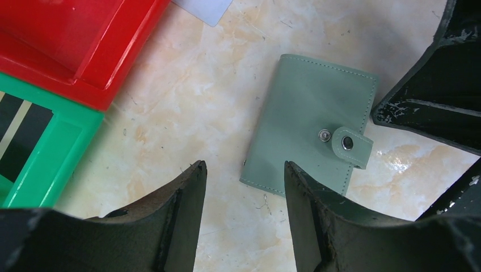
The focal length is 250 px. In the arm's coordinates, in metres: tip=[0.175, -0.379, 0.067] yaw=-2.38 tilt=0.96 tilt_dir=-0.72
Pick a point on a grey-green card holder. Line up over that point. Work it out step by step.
Grey-green card holder: pixel (309, 122)
Spot straight below the gripper: (250, 165)
Error right in the picture ≈ 0.043 m
Error up in the picture ≈ 0.032 m
Picture right, in the arm's axes = (cos(yaw), sin(yaw)) = (cos(-2.38), sin(-2.38)) = (-0.724, -0.690)
Picture up, in the arm's axes = (-sin(yaw), cos(yaw)) = (0.690, -0.724)
Move = error right * picture right + error up * picture up = 0.043 * (-0.724, -0.690) + 0.032 * (0.690, -0.724) = (-0.009, -0.053) m
Target = tip + move = (0.175, -0.379) + (-0.009, -0.053) = (0.166, -0.432) m
Distance to move = sqrt((-0.009)^2 + (-0.053)^2) = 0.054 m
Lined up to begin with (within 0.02 m)? 0.054 >= 0.02, so no
